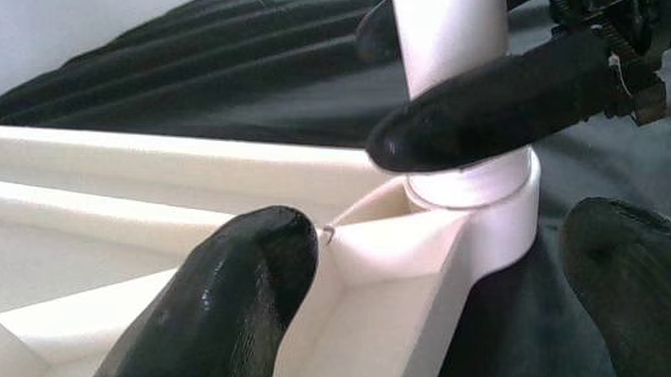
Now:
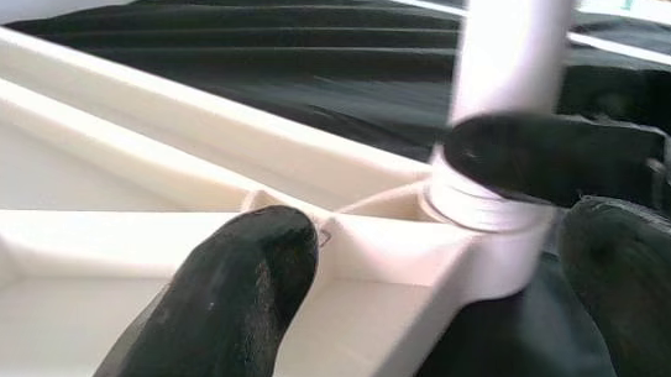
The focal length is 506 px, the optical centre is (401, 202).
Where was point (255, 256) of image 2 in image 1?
on the gripper
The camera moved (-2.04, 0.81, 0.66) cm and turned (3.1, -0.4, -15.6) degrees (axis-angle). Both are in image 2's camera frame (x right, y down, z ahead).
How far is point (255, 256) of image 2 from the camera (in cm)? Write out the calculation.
Same point in image 1: it moves with the camera, so can't triangulate
Depth by eye ≈ 7.4 cm
